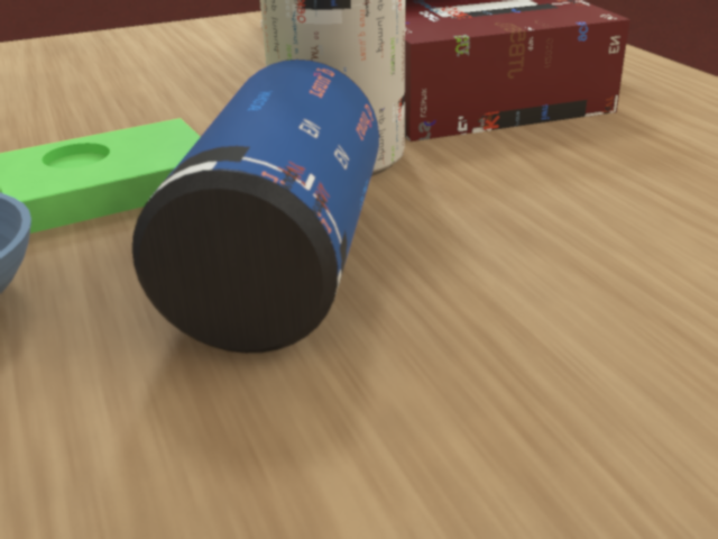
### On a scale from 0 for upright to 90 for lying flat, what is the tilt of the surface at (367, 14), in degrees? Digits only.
0

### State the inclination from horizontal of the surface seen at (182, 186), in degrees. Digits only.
50

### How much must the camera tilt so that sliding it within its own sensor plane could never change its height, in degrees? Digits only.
60

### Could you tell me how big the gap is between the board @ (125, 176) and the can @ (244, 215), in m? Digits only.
0.020

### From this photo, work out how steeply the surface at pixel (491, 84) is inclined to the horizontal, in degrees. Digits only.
90

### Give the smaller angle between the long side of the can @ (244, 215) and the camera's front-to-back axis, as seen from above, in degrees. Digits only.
9

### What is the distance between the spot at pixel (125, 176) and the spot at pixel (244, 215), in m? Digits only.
0.143

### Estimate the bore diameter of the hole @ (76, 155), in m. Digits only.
0.031

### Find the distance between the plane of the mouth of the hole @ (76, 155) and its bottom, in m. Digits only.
0.006

